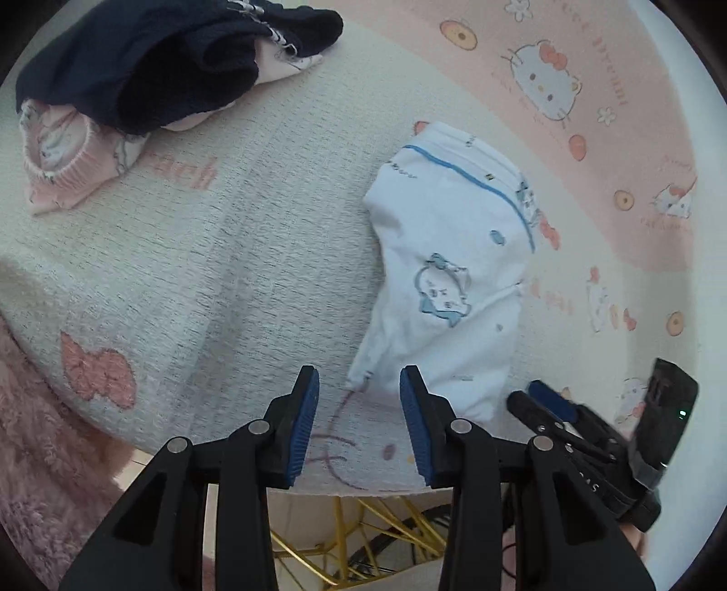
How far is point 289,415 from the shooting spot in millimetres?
82

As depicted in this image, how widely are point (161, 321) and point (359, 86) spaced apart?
0.214 metres

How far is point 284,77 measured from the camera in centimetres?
14.8

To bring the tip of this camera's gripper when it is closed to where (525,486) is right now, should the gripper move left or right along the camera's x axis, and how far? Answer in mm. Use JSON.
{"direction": "right", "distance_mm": 46}

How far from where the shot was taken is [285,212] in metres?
0.141

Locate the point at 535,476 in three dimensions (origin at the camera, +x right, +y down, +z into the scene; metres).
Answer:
(0.046, 0.046, 0.051)

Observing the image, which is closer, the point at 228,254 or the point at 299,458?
the point at 299,458

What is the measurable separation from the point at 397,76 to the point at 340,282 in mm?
206

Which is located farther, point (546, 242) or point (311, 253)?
point (546, 242)

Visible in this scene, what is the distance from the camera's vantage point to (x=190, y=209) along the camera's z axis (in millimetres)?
118

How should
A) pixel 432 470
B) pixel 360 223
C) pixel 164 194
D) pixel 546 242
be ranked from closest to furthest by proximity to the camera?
pixel 432 470, pixel 164 194, pixel 360 223, pixel 546 242

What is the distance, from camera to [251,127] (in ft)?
0.444

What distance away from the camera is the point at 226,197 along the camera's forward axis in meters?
0.127

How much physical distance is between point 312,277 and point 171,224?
81 millimetres

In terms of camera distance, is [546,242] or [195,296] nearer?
[195,296]

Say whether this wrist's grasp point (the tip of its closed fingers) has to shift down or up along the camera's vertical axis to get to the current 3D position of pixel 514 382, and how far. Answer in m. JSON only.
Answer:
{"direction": "down", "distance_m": 0.035}

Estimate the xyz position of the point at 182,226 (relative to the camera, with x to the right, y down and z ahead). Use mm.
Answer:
(-88, -37, 116)

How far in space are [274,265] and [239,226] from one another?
0.028 meters

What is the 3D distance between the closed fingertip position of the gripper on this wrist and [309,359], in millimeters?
28

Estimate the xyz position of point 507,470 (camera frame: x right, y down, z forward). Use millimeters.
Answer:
(42, 48, 60)

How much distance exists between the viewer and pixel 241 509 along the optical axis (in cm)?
4.4

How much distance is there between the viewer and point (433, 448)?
0.070 metres

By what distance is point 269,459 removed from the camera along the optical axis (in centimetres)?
6.4

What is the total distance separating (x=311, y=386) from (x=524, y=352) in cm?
20.0

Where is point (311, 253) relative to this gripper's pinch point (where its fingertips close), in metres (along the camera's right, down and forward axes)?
(-0.025, -0.059, 0.014)

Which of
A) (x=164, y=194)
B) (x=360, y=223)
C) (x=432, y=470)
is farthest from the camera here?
(x=360, y=223)

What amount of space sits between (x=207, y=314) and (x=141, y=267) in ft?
0.144
